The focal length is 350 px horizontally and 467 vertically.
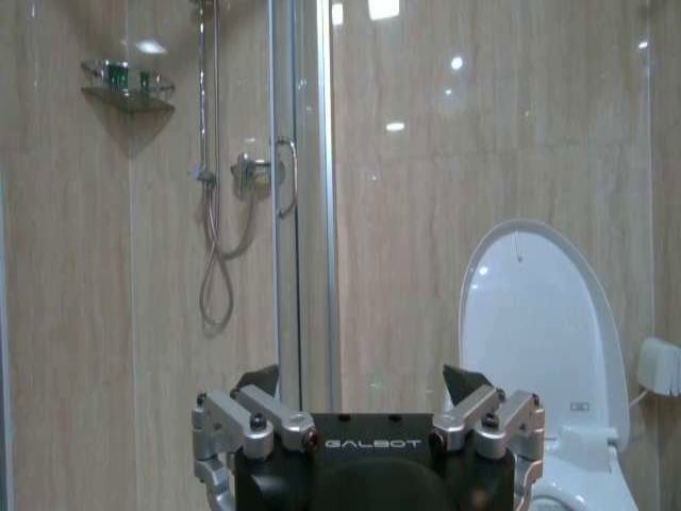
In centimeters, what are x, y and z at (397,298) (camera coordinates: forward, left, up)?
(127.6, -19.4, -10.7)

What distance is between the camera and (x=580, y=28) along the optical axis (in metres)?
1.189

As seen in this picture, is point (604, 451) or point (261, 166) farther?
point (261, 166)

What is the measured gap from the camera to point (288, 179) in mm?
929

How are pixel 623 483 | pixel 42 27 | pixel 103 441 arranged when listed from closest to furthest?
pixel 623 483 < pixel 42 27 < pixel 103 441

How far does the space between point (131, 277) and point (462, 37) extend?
1465 mm

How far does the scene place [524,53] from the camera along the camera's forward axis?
1.217m

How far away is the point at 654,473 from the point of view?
1142mm

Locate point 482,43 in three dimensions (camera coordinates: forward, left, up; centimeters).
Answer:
(123.7, -49.3, 58.0)

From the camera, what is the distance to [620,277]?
116.4 cm

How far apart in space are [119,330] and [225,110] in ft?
2.539

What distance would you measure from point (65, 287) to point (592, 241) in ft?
5.830

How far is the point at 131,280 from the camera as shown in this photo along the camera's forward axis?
141.8cm

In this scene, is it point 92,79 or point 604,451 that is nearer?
point 604,451

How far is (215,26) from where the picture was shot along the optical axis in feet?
4.485

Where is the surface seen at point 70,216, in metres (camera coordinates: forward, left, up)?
(1.168, 0.930, 0.109)

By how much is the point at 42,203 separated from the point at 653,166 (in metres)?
1.971

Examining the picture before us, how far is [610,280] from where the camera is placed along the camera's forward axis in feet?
3.829

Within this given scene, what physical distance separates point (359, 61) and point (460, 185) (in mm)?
513

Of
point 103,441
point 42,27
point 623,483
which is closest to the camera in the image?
point 623,483

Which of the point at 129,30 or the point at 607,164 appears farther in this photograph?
the point at 129,30

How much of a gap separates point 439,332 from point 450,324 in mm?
44

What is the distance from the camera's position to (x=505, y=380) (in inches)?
36.89
